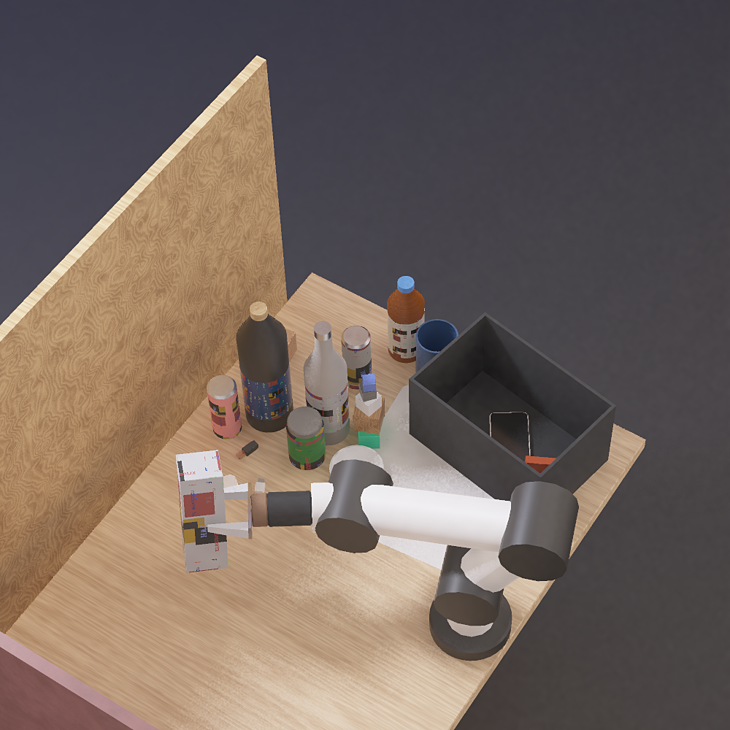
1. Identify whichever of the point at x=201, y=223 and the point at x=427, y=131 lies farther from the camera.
the point at x=427, y=131
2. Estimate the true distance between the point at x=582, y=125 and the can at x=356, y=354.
about 1.64 m
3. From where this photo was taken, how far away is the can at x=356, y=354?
about 3.41 m
